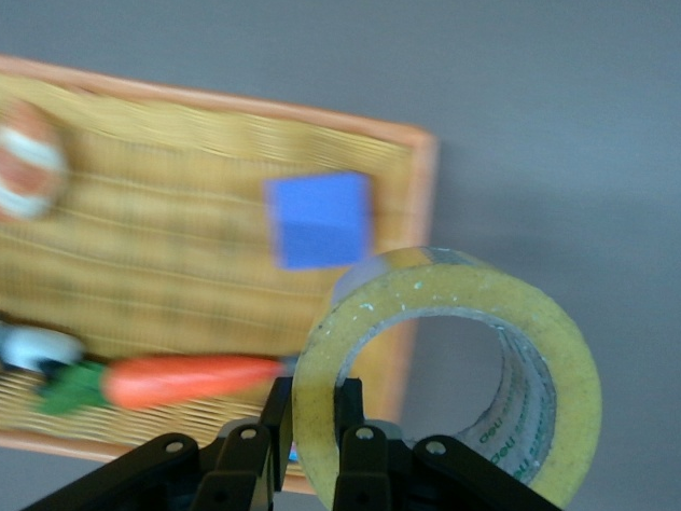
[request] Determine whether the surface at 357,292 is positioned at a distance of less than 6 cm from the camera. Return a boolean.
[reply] False
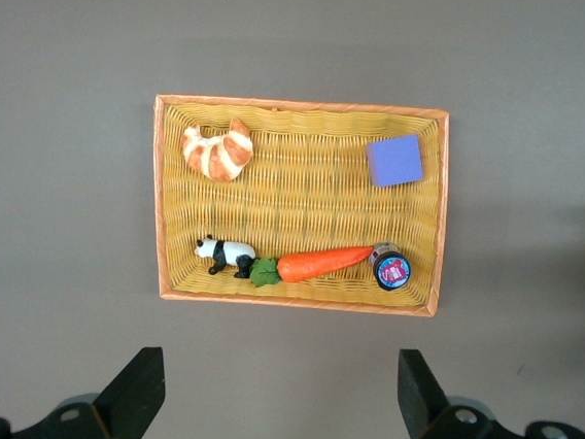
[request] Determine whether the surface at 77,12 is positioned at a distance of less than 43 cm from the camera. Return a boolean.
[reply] False
